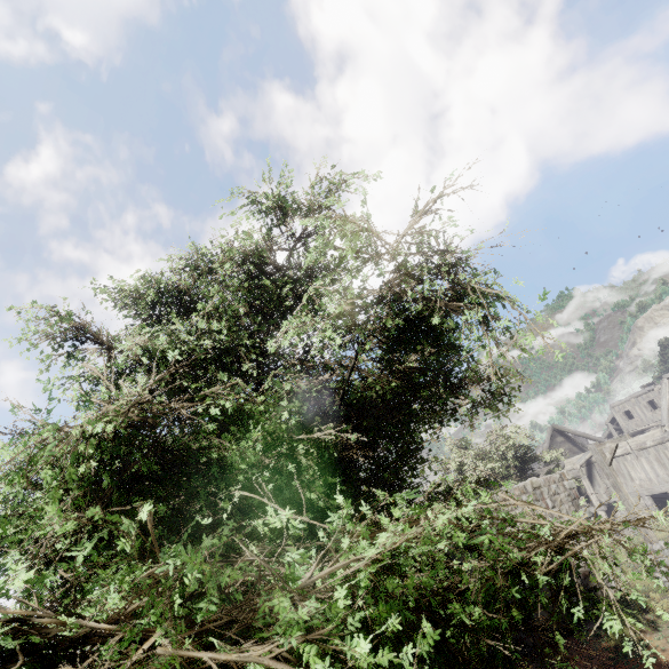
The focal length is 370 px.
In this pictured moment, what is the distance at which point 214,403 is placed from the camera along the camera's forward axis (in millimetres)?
3349

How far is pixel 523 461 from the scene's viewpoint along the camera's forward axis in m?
23.4

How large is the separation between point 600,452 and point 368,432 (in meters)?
13.2

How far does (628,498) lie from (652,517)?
14348mm

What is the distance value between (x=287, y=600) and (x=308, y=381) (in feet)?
12.4

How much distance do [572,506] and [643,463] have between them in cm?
1174

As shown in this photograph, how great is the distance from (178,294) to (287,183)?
2763 mm

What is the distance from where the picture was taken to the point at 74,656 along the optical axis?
5.31 feet

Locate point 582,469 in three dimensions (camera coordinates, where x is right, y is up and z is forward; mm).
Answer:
(17503, -9551, 25739)

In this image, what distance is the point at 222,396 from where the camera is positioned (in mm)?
3191

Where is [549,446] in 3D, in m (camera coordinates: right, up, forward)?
(18.10, -9.47, 30.77)

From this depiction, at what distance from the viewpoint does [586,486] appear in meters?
23.4

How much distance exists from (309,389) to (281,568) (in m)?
2.63

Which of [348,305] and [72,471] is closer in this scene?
[72,471]

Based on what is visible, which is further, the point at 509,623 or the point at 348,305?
the point at 348,305

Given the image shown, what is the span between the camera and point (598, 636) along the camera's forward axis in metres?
10.7

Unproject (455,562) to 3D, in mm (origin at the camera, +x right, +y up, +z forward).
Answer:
(1476, -2785, 4401)

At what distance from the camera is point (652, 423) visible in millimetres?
34681

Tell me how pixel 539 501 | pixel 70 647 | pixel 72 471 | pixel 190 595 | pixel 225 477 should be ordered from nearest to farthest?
pixel 190 595, pixel 70 647, pixel 72 471, pixel 225 477, pixel 539 501

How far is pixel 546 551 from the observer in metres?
2.60

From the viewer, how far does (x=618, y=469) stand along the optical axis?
2390cm

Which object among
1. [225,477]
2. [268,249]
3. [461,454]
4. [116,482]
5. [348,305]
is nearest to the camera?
[116,482]
